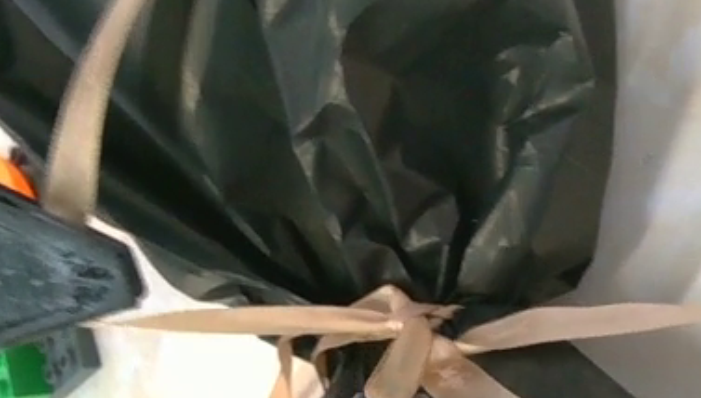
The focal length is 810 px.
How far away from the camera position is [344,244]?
0.618 ft

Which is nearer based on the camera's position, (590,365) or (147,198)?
(590,365)

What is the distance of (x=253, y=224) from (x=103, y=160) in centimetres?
4.8

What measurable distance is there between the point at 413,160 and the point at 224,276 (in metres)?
0.070

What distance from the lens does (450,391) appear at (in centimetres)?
15.8

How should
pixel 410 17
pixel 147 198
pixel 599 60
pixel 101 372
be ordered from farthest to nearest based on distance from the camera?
1. pixel 101 372
2. pixel 147 198
3. pixel 599 60
4. pixel 410 17

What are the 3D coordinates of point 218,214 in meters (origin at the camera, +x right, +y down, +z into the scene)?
(-0.034, 0.005, 0.216)

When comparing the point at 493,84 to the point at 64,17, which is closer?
the point at 493,84

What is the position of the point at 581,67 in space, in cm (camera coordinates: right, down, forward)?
(5.1, -2.8, 17.7)

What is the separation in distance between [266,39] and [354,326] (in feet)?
0.215

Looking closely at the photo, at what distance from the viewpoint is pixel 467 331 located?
17.5cm

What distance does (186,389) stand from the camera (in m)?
0.330

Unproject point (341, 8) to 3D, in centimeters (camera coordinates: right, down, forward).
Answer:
(-0.1, -3.8, 16.7)

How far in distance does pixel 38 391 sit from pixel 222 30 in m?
0.259

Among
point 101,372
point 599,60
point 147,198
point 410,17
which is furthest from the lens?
point 101,372

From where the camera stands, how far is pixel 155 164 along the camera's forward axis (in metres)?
0.218

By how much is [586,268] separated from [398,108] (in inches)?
2.56

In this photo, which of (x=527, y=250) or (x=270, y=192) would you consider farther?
(x=270, y=192)

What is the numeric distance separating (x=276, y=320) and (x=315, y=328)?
0.039 ft

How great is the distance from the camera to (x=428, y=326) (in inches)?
6.87

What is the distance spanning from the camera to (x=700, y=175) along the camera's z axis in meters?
0.189

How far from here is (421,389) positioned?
0.159m

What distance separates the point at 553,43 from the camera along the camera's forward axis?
178mm
